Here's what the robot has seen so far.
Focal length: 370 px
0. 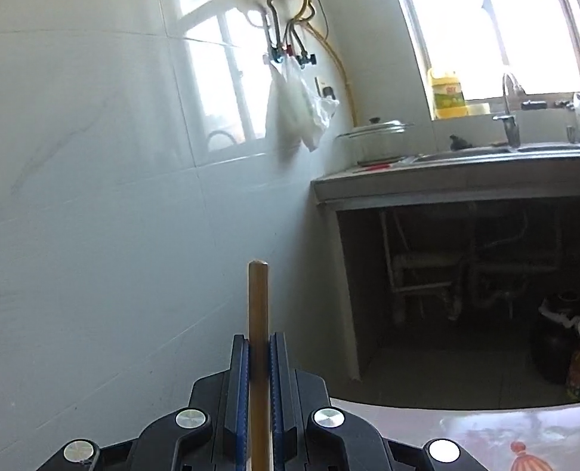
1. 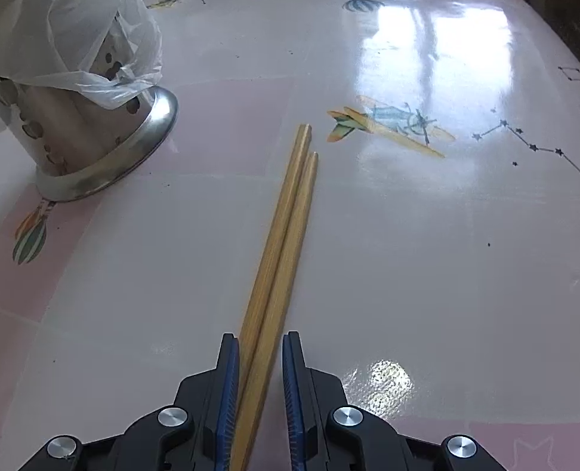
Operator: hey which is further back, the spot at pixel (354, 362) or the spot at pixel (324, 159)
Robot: That would be the spot at pixel (324, 159).
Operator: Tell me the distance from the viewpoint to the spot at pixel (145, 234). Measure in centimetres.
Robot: Around 17.4 cm.
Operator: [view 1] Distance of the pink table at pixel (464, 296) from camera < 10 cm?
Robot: nope
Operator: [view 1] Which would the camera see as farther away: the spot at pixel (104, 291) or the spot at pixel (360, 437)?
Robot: The more distant is the spot at pixel (104, 291).
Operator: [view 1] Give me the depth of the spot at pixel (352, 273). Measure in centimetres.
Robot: 14.4 cm from the camera.
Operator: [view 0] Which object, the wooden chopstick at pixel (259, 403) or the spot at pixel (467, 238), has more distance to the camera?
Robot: I'd go with the spot at pixel (467, 238).
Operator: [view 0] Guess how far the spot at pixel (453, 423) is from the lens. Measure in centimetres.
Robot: Approximately 44.1 cm.
